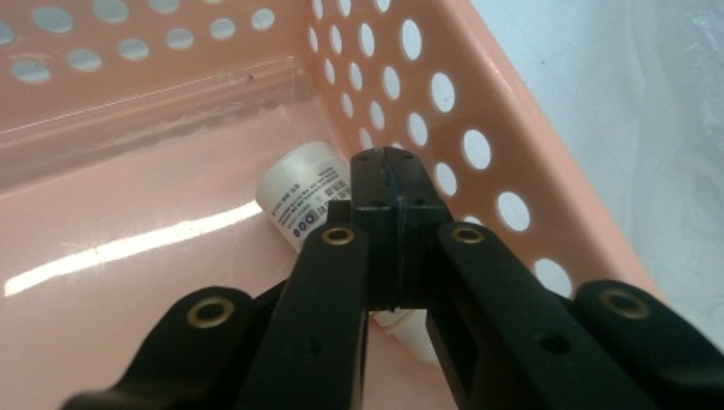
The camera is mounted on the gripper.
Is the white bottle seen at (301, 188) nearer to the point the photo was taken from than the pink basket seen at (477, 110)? No
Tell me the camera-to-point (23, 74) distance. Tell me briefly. Somewhere near 0.112 m.
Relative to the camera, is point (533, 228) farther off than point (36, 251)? No
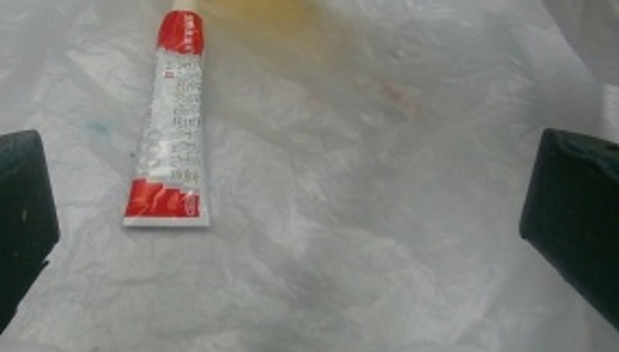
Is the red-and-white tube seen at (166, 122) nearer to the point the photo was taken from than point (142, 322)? No
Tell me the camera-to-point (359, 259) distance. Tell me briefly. Somewhere near 0.194 m.
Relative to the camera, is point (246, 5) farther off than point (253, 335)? Yes
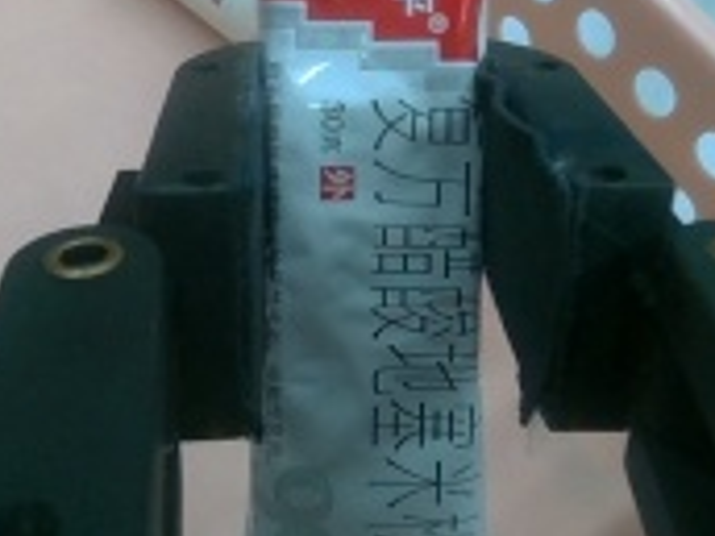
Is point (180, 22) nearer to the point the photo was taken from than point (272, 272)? No
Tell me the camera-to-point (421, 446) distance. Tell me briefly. Somewhere near 0.096 m.
